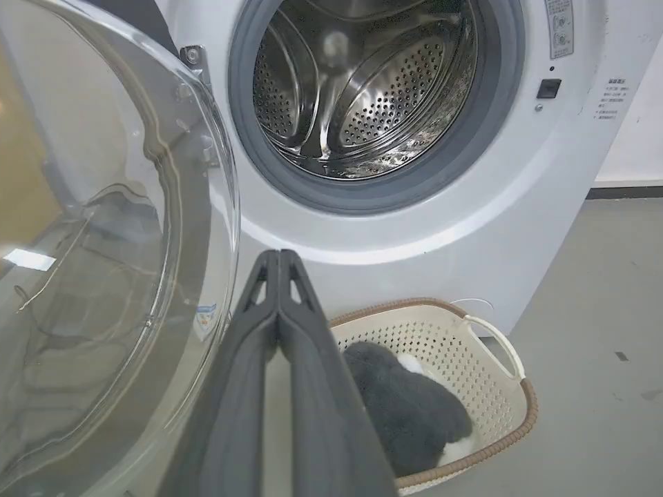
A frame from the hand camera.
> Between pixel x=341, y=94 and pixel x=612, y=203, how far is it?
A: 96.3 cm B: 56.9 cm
A
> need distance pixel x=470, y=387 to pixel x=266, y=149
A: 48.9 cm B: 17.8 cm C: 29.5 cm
A
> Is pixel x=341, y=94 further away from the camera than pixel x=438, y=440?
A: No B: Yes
B
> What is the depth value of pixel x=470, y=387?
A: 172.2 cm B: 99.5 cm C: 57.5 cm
C
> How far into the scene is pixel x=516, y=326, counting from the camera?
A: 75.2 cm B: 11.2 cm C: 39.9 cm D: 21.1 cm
A
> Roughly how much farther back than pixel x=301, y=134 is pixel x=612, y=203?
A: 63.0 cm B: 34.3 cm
B
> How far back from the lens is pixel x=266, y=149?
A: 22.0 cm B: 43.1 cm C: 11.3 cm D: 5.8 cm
B
